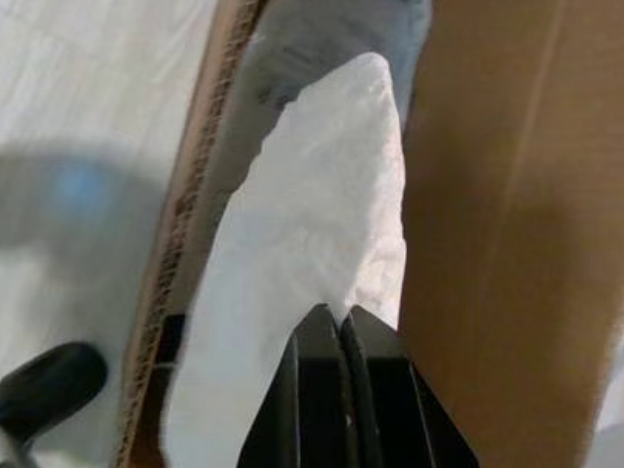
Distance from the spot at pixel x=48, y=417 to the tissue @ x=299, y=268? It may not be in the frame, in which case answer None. Going straight from the tissue @ x=299, y=268 to the spot at pixel x=48, y=417 covers 20.4 inches.
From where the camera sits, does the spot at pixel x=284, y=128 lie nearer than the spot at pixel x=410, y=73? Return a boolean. true
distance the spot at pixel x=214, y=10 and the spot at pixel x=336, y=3 From the spot at pixel x=214, y=10 to the spot at pixel x=336, y=3 it is 6.5 inches.
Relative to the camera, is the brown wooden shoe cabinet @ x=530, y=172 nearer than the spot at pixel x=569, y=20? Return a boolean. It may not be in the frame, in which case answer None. None
